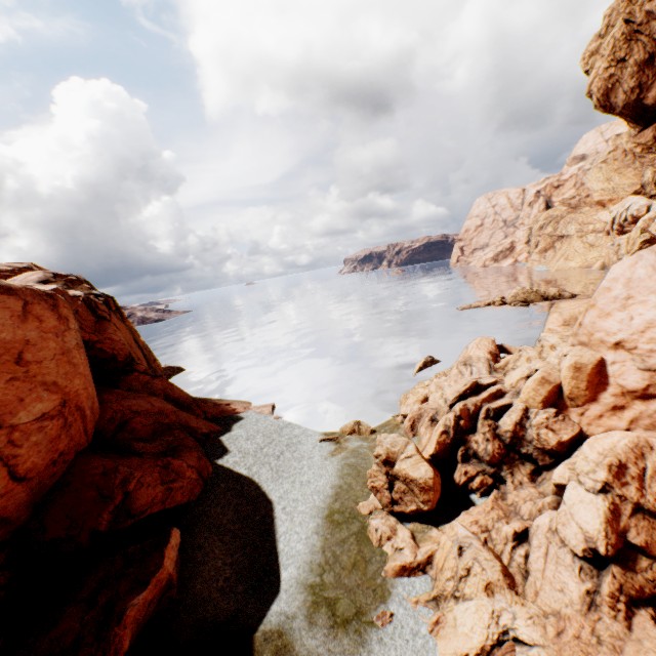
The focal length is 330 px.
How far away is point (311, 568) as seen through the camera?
1253 cm

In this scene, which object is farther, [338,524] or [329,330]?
[329,330]

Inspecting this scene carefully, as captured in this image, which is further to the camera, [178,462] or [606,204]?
[606,204]

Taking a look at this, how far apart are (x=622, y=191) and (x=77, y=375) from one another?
102838 millimetres

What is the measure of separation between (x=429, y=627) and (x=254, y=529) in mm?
7801

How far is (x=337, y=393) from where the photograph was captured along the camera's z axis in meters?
31.5

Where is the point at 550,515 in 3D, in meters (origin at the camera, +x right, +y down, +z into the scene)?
(6.73, 5.65, 9.90)

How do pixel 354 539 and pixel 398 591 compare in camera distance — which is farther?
pixel 354 539

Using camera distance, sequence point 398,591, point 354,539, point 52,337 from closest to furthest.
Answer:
point 398,591
point 354,539
point 52,337

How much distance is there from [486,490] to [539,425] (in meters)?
3.63

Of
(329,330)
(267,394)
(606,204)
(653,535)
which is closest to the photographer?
(653,535)

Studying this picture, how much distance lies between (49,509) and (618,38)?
184 feet

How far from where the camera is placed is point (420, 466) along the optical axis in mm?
14281

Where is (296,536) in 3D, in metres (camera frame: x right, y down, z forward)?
(-1.34, 8.93, 14.04)

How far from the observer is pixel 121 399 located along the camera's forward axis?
20.2 meters

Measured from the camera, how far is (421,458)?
1469 cm

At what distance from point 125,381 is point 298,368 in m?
20.0

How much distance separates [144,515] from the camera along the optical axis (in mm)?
14242

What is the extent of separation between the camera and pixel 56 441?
50.8 ft

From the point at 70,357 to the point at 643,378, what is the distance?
84.7 feet

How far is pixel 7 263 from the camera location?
41.7 metres

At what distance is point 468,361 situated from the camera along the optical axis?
1941 cm

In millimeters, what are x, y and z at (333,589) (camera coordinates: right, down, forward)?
(201, 9319, 11672)
